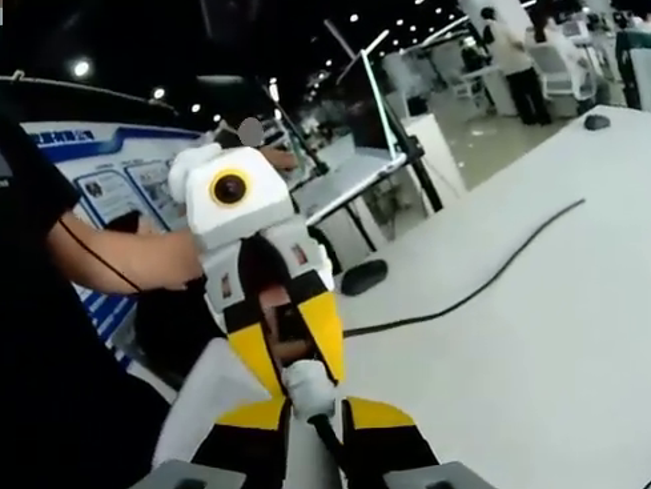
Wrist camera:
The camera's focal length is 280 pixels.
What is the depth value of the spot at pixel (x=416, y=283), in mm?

Roughly 455 mm from the viewpoint.

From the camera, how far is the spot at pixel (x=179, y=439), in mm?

About 208 mm.

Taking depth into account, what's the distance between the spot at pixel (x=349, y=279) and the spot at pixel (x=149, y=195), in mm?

The distance is about 2383 mm.

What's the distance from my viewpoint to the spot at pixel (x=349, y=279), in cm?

Approximately 53.2 cm.

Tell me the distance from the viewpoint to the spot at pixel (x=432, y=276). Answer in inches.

Maybe 17.6 in.

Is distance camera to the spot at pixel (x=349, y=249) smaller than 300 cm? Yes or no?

yes

